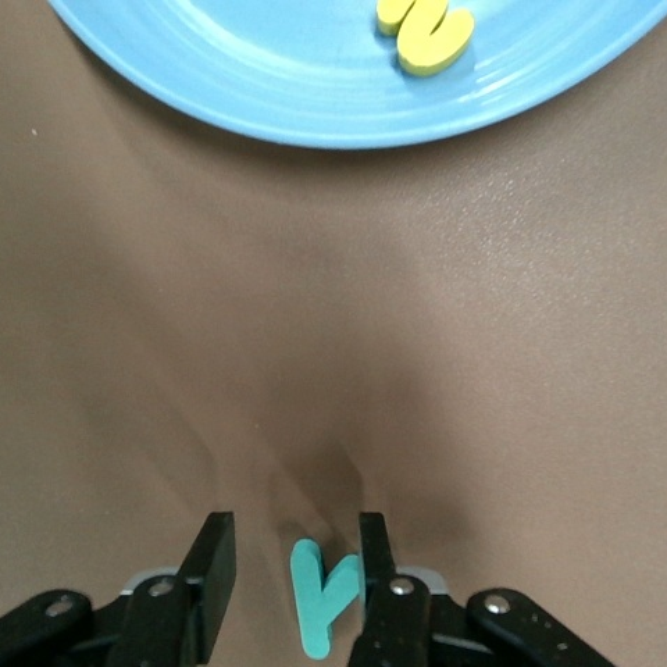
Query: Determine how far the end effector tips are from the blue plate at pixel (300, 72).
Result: 5.4 in.
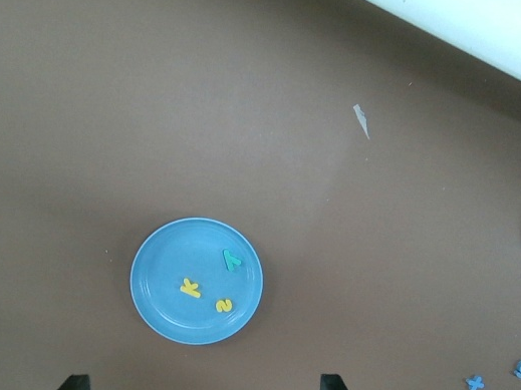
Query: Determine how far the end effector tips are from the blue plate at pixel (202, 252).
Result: 17.2 in.
